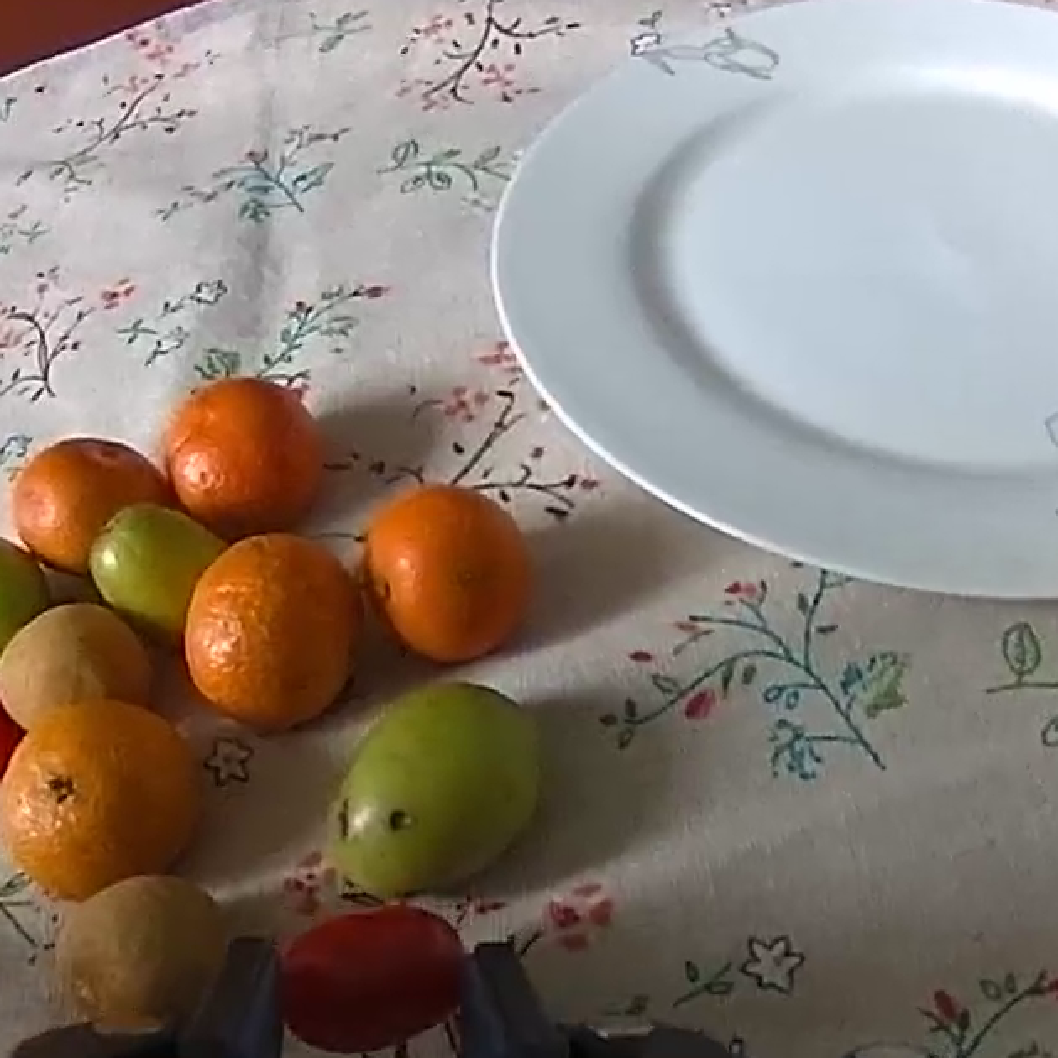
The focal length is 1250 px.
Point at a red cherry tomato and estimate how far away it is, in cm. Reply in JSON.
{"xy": [375, 976], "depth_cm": 13.7}
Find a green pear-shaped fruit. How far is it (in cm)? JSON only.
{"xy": [440, 788], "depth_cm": 18.3}
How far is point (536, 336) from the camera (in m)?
0.24
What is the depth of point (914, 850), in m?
0.18
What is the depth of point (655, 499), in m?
0.23
